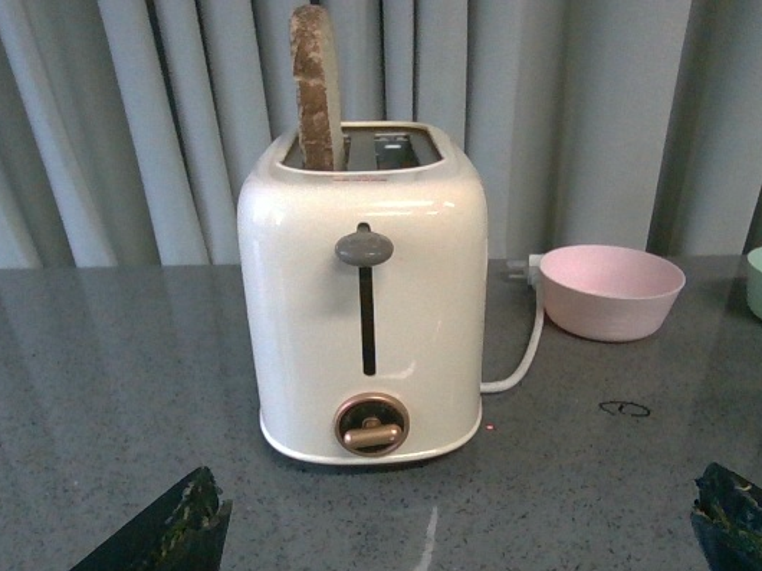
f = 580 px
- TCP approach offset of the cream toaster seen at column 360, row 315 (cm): 16.1
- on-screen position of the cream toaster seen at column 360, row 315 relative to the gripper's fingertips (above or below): above
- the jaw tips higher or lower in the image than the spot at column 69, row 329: lower
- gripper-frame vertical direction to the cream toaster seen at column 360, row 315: down
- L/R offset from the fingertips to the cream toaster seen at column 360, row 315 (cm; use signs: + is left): 2.5
